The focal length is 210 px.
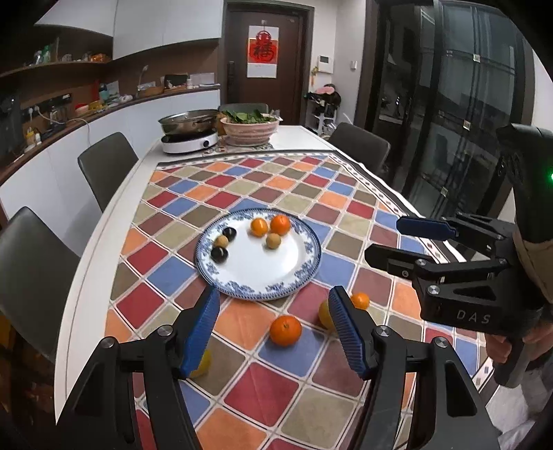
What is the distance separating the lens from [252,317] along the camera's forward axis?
277mm

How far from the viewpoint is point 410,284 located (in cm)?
32.4

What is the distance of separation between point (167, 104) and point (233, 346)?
1995mm

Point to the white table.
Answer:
[86,277]

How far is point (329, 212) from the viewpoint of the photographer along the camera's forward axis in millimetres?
479

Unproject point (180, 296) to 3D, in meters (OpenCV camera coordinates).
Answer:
(-0.142, 0.093, 0.292)

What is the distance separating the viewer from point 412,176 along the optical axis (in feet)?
4.363

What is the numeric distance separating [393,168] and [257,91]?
1647mm

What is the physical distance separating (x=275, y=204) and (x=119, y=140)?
85.1 centimetres

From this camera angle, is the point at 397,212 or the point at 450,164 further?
the point at 450,164

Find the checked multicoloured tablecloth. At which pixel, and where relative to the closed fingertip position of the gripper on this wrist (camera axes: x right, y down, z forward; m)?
[263, 384], offset (-0.013, 0.142, 0.076)

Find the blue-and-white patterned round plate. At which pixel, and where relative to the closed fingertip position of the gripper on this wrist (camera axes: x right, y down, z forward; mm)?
[313, 251], offset (68, -7, 231)

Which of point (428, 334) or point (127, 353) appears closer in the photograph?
point (127, 353)

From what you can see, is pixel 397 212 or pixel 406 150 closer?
pixel 397 212

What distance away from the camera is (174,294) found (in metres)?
0.294

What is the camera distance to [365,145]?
78.9 centimetres

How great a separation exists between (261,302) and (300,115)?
2.413 metres

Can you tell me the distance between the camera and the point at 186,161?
2.256ft

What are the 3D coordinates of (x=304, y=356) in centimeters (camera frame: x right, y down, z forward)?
(3.8, 15.3, 23.6)

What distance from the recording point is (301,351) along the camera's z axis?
0.795 ft

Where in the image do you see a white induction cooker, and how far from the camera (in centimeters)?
[188,144], 70.3 centimeters
